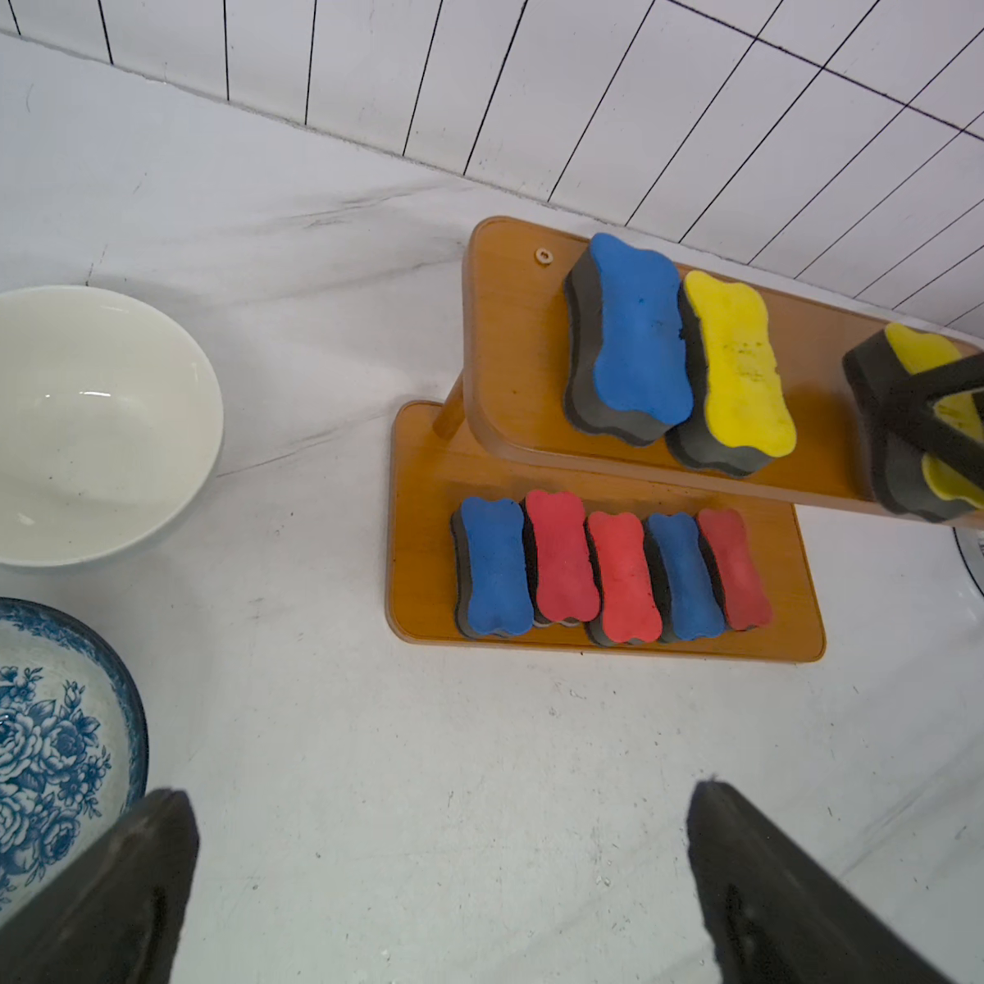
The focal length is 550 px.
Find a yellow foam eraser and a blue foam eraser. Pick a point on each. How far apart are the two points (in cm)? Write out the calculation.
Yellow foam eraser: at (744, 404), depth: about 18.7 cm
Blue foam eraser: at (685, 589), depth: about 31.3 cm
Offset across the image: about 8.7 cm
Depth offset = 31.3 - 18.7 = 12.6 cm
Total distance = sqrt(offset across the image^2 + depth offset^2) = sqrt(8.7^2 + 12.6^2) = 15.3 cm
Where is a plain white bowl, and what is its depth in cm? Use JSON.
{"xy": [50, 425], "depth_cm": 27.1}
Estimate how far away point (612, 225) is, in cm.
47.1
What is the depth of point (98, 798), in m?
0.217
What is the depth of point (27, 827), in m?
0.214
